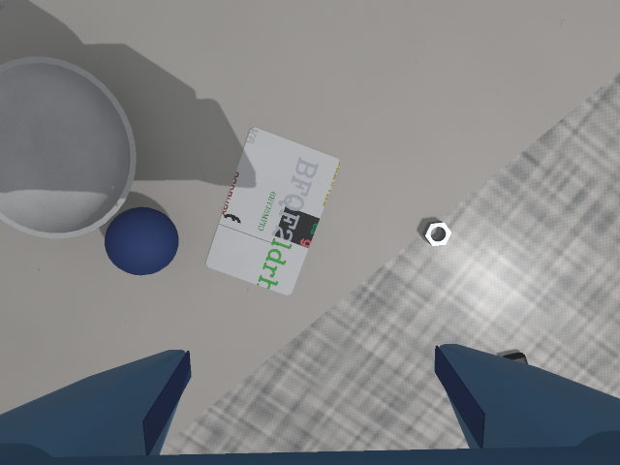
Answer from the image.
[INFO] estimated depth of the point at column 100, row 167 (centimeters): 21.9
[INFO] distance from camera to the nut at column 442, row 238 (centimeters): 22.3
[INFO] the card at column 272, row 211 depth (from camera) (centimeters): 22.6
[INFO] the bowl at column 61, row 149 camera depth (centimeters): 21.8
[INFO] the ball at column 141, row 240 distance from lens (centimeters): 19.5
[INFO] the point at column 304, row 384 range from camera (centimeters): 24.5
[INFO] distance camera to the point at column 137, row 123 (centimeters): 21.9
